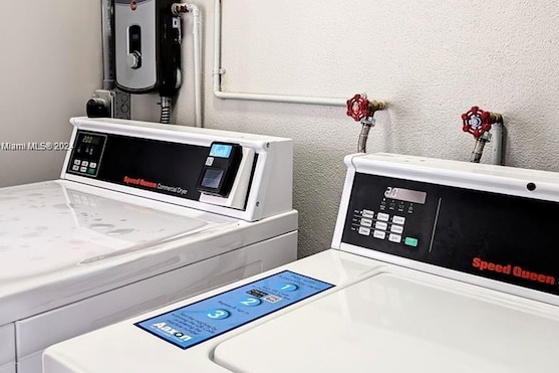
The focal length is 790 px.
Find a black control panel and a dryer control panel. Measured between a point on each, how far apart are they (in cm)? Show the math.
Black control panel: at (155, 164), depth ~ 204.7 cm
Dryer control panel: at (184, 166), depth ~ 198.0 cm
Difference across the image ~ 8.2 cm
Depth difference = 204.7 - 198.0 = 6.7 cm
Total distance = sqrt(difference across the image**2 + depth difference**2) = sqrt(8.2**2 + 6.7**2) = 10.6 cm
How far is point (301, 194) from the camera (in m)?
2.158
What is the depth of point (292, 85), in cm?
216.1
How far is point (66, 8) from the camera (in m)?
2.534
